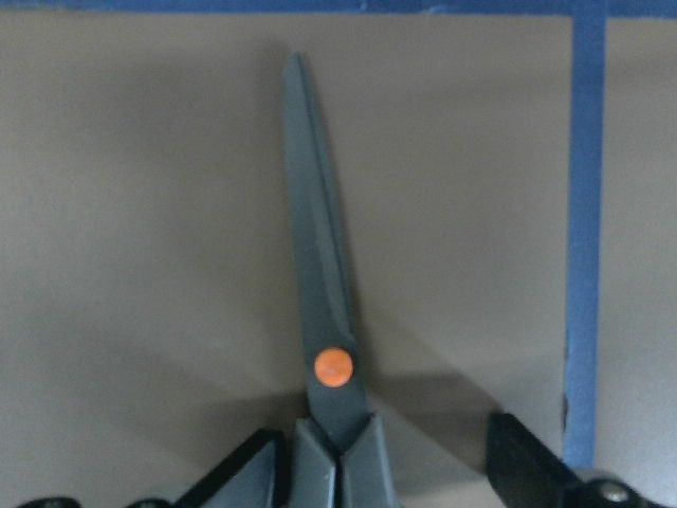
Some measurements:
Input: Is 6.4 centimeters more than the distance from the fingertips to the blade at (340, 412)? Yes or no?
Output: Yes.
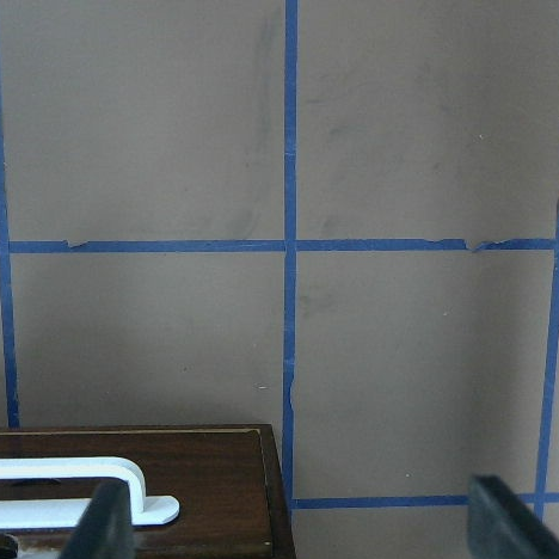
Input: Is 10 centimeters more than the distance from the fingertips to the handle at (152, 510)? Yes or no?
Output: No.
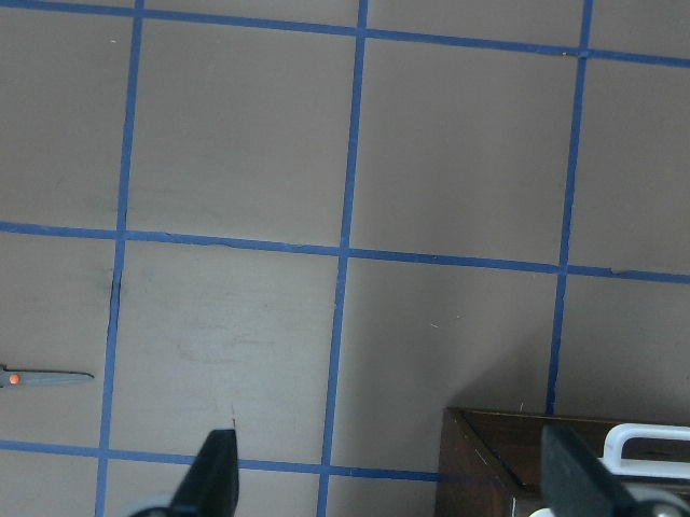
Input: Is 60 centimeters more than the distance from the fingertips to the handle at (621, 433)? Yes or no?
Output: Yes.
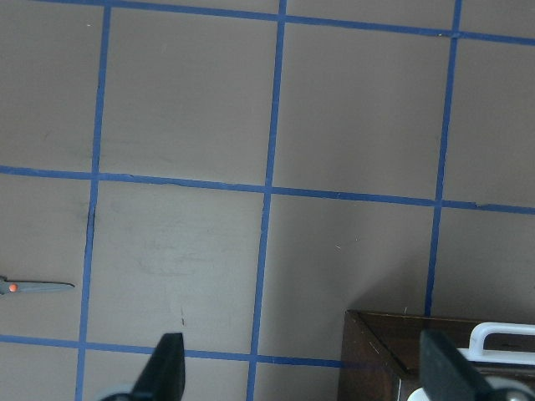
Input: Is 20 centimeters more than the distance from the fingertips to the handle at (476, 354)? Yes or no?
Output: No.
